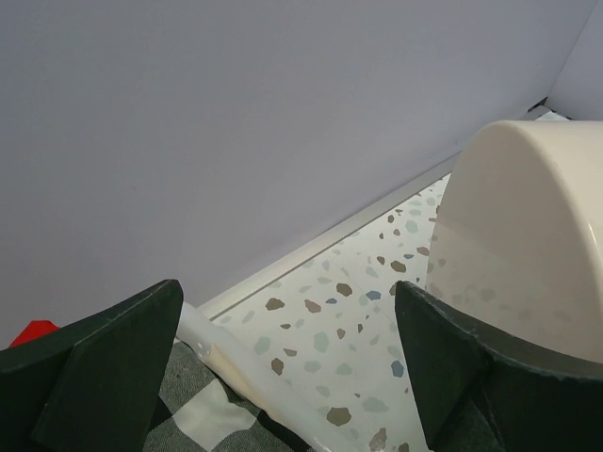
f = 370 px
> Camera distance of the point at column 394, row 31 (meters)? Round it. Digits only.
0.34
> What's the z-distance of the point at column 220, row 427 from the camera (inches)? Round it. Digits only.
9
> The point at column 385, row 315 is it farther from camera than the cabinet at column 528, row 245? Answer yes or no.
Yes.
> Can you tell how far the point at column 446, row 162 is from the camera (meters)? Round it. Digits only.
0.56
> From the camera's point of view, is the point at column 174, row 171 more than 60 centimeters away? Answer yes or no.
No.
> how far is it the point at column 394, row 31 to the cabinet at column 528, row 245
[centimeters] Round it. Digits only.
26
